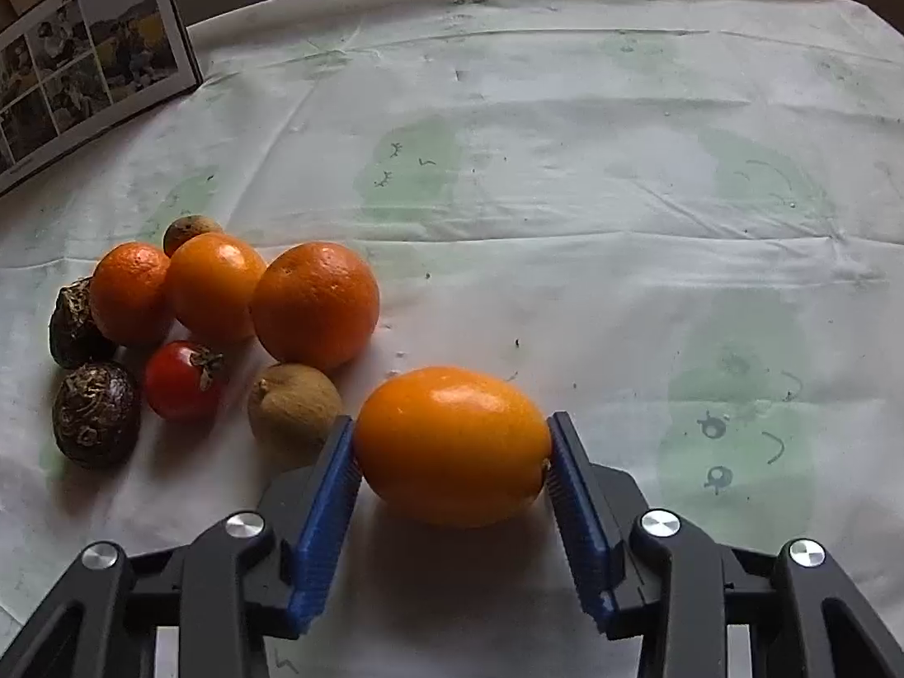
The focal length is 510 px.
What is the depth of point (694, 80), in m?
0.230
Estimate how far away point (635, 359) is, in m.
0.139
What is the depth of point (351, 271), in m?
0.141
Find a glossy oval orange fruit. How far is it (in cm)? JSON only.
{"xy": [454, 445], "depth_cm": 9.9}
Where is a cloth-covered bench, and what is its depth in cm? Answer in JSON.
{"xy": [623, 167], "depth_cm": 19.2}
